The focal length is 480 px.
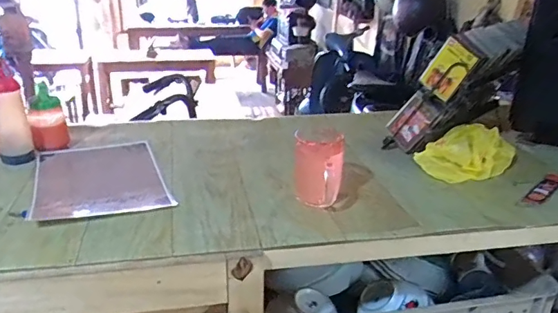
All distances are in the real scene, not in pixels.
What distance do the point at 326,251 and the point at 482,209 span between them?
27.8cm

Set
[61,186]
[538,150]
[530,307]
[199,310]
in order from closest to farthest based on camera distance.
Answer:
[199,310] < [61,186] < [530,307] < [538,150]

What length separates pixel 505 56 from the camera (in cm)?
90.6

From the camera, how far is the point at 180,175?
85.9 centimetres

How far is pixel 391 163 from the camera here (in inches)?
37.31

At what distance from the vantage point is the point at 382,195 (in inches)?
32.51

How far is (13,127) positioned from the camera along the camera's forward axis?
87.8 cm

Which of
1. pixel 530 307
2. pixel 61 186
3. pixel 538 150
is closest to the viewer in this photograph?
pixel 61 186

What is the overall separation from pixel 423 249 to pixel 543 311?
0.365 meters

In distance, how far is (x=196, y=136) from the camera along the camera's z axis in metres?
1.027

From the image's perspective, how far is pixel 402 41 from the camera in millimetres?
2694

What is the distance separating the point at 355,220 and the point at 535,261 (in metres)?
0.518

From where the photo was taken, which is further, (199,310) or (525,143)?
(525,143)

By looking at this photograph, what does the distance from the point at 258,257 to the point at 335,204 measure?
0.613 ft

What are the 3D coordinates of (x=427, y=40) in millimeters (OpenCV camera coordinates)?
(837, -653, 2722)

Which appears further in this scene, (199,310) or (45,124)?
(45,124)

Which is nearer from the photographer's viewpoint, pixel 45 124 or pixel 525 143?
pixel 45 124

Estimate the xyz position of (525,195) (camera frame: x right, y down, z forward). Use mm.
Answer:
(432, 68, 848)

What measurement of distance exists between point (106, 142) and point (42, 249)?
1.183 ft

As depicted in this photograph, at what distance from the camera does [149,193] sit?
2.586 ft

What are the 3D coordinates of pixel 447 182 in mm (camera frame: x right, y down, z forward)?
(303, 46, 870)

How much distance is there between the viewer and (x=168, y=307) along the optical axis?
67.1cm

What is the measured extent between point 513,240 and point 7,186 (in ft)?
2.702
